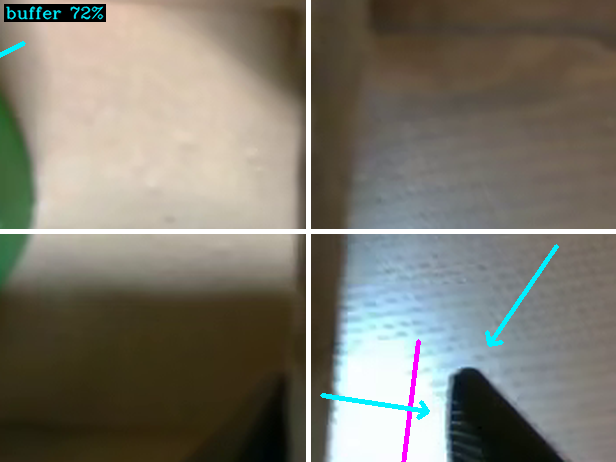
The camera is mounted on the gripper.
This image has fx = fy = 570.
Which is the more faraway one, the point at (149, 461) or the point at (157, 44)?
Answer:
the point at (149, 461)
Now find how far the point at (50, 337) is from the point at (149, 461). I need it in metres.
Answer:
0.05 m
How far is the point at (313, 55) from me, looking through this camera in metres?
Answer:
0.15 m
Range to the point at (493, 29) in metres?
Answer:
0.15 m
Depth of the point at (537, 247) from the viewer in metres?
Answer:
0.17 m
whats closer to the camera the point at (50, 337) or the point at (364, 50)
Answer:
the point at (364, 50)
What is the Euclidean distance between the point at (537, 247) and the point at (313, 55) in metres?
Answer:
0.09 m
